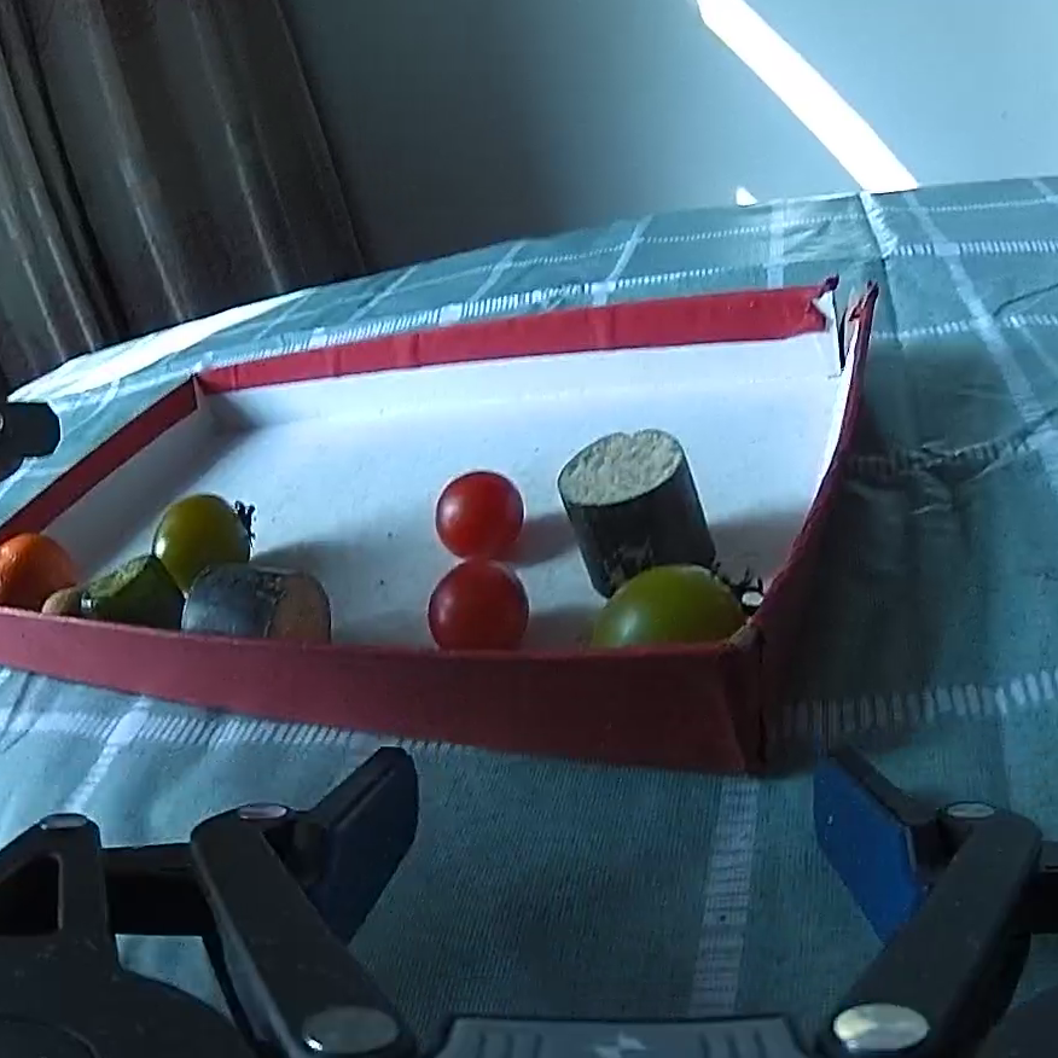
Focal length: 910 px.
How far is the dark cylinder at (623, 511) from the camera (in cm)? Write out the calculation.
Real span ≈ 3.1 cm
Opposite edges: (573, 528), (695, 489)
Span in the image = √((695 - 573)² + (528 - 489)²) = 128 px
Distance = focal length · real span / span in the image = 910 · 3.1 / 128 = 22.0 cm
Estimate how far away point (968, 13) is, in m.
0.808
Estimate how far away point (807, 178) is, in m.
1.018
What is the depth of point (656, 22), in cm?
97.2
